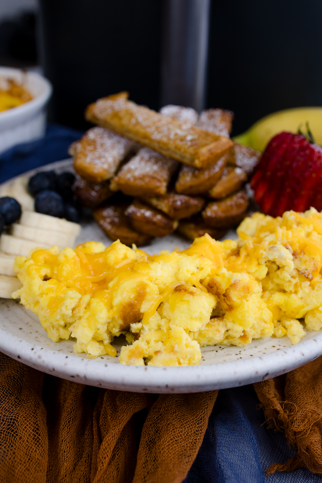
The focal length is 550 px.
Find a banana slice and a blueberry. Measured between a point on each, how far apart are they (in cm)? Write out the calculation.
Banana slice: at (42, 235), depth ≈ 25.9 cm
Blueberry: at (50, 203), depth ≈ 28.2 cm
Gap in the image plane ≈ 1.7 cm
Depth gap = 28.2 − 25.9 = 2.3 cm
Distance = √(gap in the image plane² + depth gap²) = √(1.7² + 2.3²) = 2.9 cm
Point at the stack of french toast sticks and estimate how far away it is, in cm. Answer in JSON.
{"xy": [161, 170], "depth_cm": 27.6}
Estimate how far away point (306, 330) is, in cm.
21.2
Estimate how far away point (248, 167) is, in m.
0.304
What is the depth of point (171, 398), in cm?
20.7
